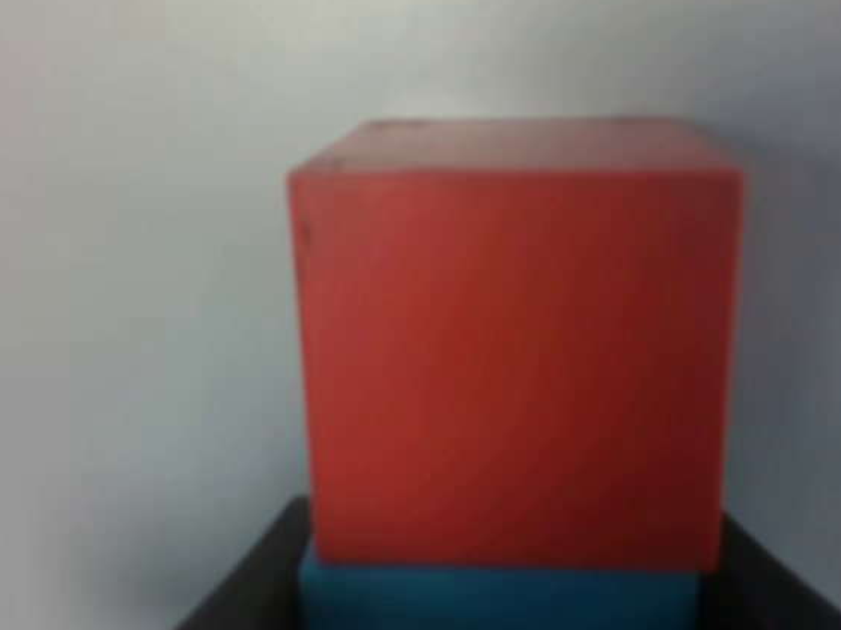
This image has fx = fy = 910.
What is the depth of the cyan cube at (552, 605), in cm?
10.8
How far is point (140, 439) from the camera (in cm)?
14.0
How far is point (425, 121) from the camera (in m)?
0.13
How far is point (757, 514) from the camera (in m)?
0.14
